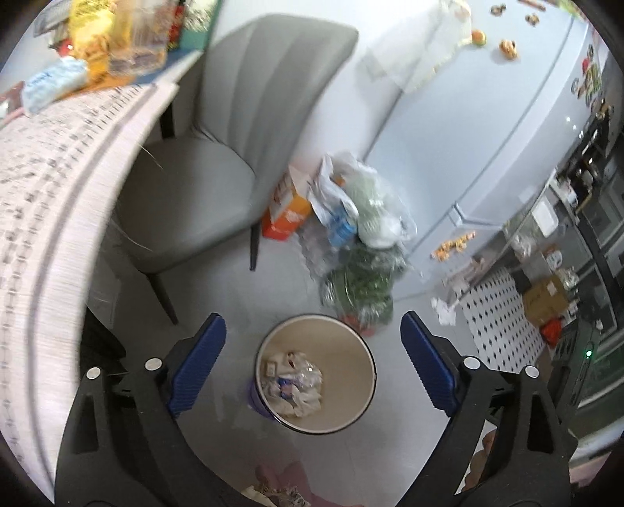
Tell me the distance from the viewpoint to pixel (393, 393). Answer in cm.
85.7

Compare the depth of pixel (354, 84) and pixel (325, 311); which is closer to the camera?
pixel (354, 84)

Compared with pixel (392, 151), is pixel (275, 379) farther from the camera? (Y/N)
N

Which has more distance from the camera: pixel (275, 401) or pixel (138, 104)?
pixel (275, 401)

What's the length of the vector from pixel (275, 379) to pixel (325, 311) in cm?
43.8

